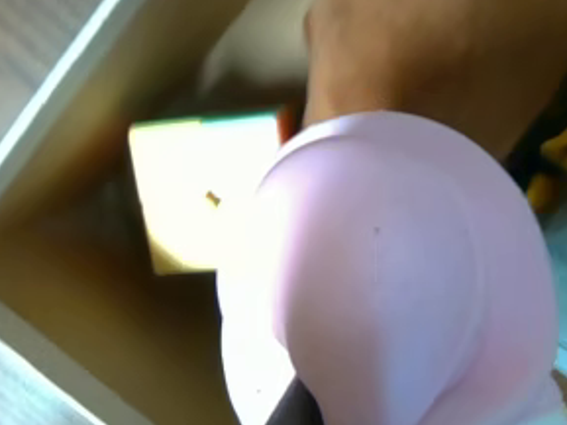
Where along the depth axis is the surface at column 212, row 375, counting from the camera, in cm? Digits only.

23.0

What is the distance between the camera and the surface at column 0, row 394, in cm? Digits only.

30.9

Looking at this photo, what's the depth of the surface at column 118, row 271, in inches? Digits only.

9.7

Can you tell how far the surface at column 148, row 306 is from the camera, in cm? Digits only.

24.0

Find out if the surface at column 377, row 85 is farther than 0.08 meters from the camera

yes

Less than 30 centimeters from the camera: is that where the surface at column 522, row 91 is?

yes

